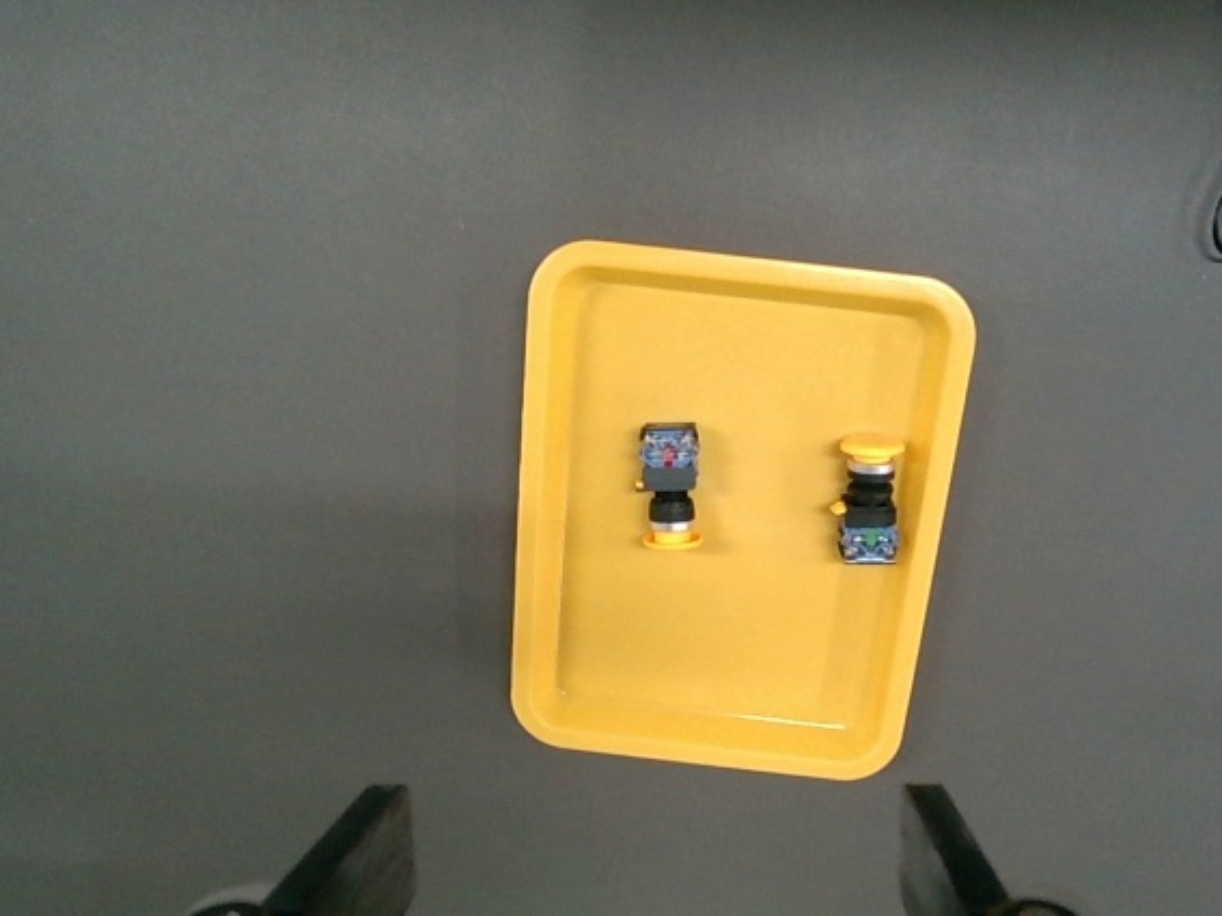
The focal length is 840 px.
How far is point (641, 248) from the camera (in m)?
0.483
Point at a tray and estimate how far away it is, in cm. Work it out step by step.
Position in the image: (744, 651)
Edges: (703, 761), (758, 260)
Size in pixels = √((758 - 703)² + (761 - 260)²) = 504 px
Real size ≈ 32.9 cm
Distance from the camera = focal length · real size / size in pixels = 840 · 32.9 / 504 = 54.8 cm
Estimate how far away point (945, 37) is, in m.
0.471
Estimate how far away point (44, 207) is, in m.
0.524
